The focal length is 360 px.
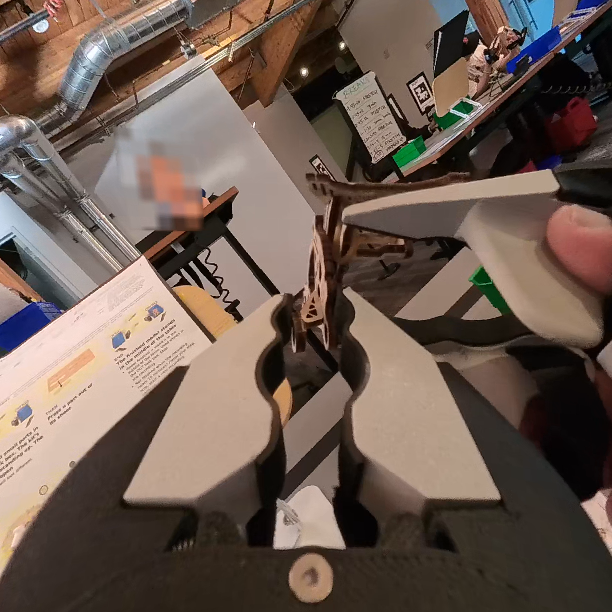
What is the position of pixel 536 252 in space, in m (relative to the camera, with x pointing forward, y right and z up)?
(0.103, 0.067, 0.015)

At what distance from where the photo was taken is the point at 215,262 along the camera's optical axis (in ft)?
14.902

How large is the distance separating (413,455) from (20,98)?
4626 mm

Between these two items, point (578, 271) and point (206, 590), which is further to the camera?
point (578, 271)

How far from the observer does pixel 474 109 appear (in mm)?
2487

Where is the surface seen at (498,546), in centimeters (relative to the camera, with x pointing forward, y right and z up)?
(5.3, 3.0, -3.8)

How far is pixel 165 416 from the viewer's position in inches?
3.07

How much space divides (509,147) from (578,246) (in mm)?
2976

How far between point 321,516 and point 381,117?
1.659 metres

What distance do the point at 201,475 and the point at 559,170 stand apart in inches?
5.05

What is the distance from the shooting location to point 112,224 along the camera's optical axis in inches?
160.68

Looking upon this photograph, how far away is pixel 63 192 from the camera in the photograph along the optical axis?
3.892 metres

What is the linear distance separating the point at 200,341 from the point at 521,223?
1.143 ft

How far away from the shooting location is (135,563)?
0.052 m

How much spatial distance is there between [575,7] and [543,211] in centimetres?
393.8

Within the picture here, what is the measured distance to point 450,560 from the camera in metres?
0.048

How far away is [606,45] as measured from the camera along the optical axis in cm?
308.5

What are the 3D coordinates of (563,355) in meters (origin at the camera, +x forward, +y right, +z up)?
(0.140, 0.104, -0.021)

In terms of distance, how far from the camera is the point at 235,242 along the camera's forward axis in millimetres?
2050
